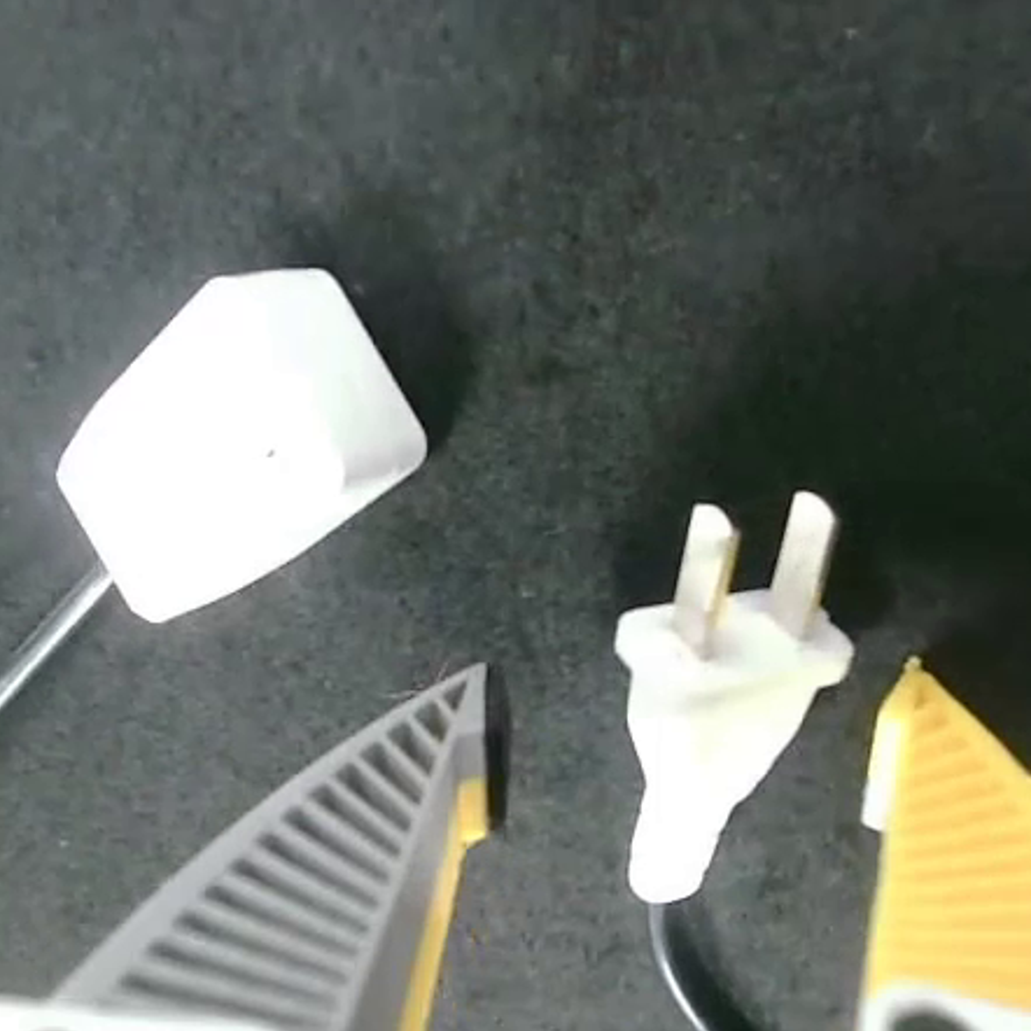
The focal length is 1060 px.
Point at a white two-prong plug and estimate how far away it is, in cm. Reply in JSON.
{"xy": [726, 665], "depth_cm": 12.2}
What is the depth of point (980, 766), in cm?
10.6
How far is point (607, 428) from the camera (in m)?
0.133
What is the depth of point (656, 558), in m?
0.135
